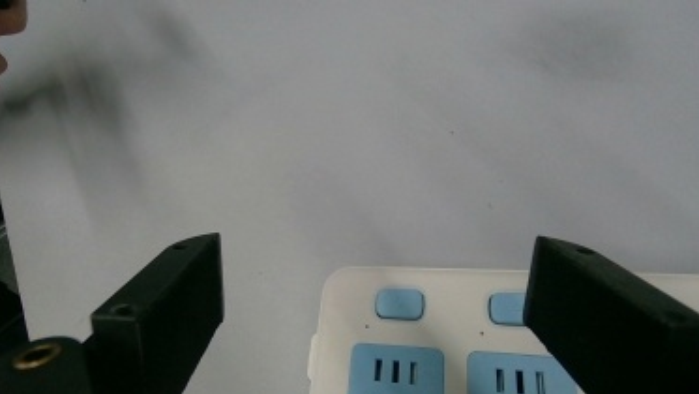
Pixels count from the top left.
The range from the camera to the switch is 6 inches.
